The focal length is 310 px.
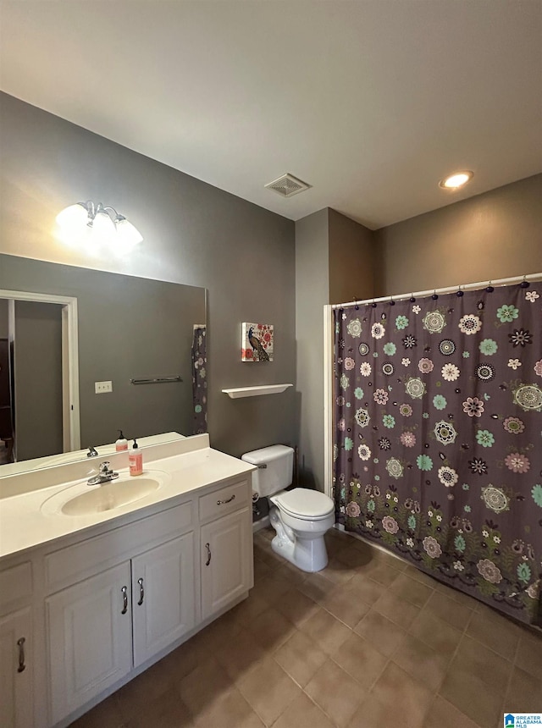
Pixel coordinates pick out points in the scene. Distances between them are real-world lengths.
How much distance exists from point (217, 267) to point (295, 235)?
2.90 ft

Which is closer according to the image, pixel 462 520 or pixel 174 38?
pixel 174 38

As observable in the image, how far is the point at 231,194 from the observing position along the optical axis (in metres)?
2.20

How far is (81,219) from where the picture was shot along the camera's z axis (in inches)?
59.6

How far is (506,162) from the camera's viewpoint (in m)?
1.84

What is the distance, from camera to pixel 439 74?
50.0 inches

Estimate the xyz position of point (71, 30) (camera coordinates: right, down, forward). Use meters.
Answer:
(-0.72, -1.20, 1.10)

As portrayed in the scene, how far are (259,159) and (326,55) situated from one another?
0.68m

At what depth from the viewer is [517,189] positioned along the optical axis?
204cm

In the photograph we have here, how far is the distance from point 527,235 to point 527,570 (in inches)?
78.8

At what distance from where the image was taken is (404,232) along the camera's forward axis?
2.63m

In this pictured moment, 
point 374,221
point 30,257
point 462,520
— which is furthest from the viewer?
point 374,221

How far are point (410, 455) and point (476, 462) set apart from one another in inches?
14.5

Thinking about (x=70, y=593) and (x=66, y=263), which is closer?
(x=70, y=593)

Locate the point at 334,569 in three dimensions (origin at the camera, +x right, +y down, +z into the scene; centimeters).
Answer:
(41, 133, 198)

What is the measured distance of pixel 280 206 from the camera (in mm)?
2373

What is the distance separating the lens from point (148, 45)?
116 centimetres

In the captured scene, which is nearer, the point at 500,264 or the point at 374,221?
the point at 500,264

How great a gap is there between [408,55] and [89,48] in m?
1.23

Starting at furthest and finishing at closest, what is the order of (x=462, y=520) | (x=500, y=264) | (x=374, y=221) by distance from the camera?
(x=374, y=221) > (x=500, y=264) > (x=462, y=520)

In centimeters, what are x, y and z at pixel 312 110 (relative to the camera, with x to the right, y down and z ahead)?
(20, -121, 146)

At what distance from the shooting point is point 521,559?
1568mm

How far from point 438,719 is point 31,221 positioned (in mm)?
2694
